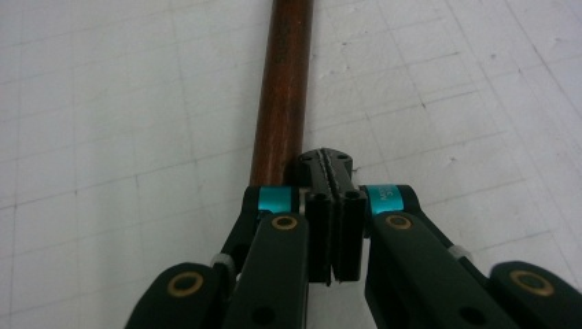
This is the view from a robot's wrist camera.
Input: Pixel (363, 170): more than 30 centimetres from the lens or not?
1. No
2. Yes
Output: 1
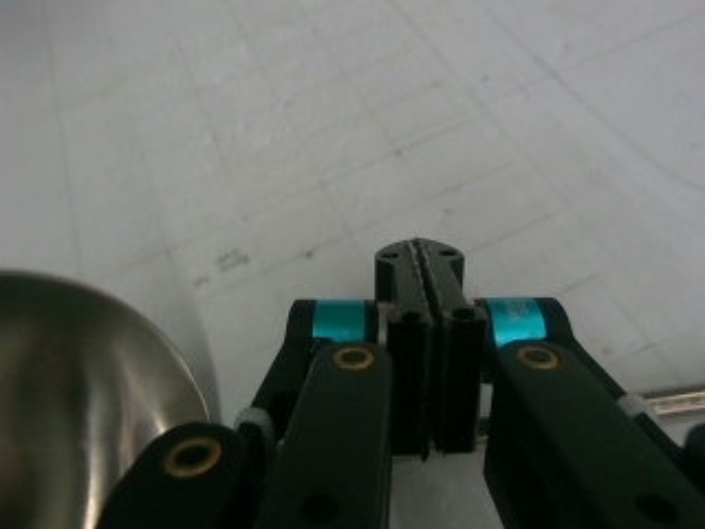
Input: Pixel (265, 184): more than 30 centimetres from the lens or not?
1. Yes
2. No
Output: 2
